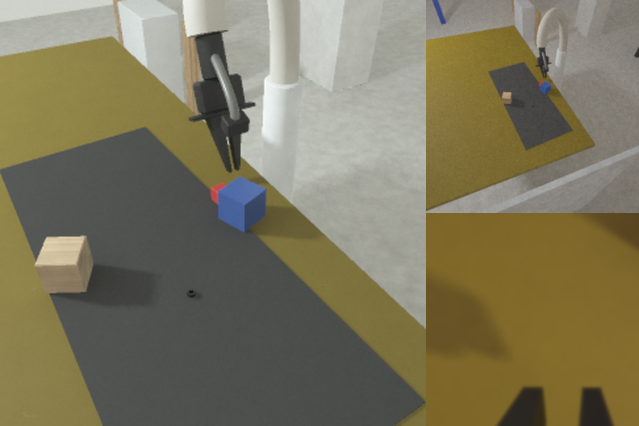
<question>Where along the depth axis is the spot at pixel (x=482, y=330), counting from the camera? No need to be exact.</question>
<answer>5 inches</answer>
<question>Estimate the true distance between the spot at pixel (x=464, y=391) and the spot at pixel (x=611, y=281). No need to be exact.</question>
<answer>2 inches</answer>
<question>What depth does the camera see the spot at pixel (x=611, y=281) at? No need to be exact.</question>
<answer>4 inches</answer>
<question>How far is the spot at pixel (x=520, y=232) from me, looking through this camera? No need to be exact.</question>
<answer>4 inches</answer>
<question>Guess how far the spot at pixel (x=460, y=218) is from the lens. No need to be exact.</question>
<answer>5 inches</answer>
<question>What's the camera depth reading for the spot at pixel (x=588, y=310)? No need to be exact.</question>
<answer>4 inches</answer>
